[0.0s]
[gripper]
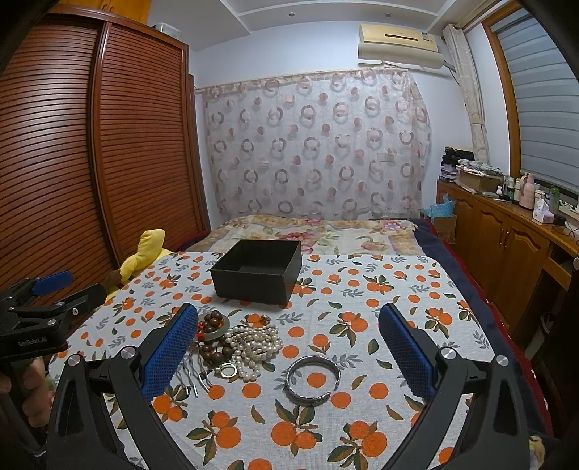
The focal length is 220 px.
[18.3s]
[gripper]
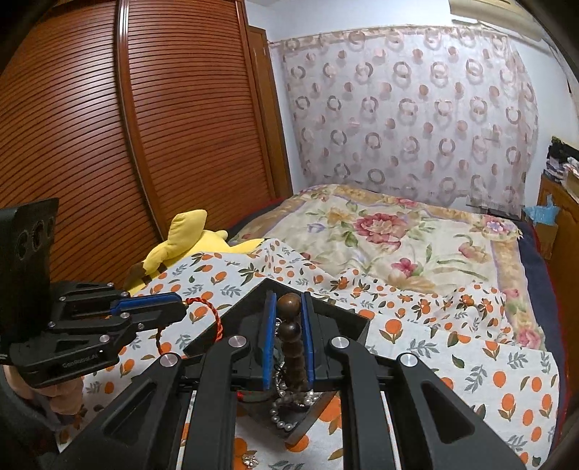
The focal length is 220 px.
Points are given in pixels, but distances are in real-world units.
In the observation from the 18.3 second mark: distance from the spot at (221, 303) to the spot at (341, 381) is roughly 11 inches
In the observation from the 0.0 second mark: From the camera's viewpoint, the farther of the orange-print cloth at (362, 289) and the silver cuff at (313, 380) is the orange-print cloth.
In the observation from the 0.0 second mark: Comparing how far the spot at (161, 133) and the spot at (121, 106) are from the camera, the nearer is the spot at (121, 106).
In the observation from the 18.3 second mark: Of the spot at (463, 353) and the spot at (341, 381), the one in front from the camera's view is the spot at (341, 381).
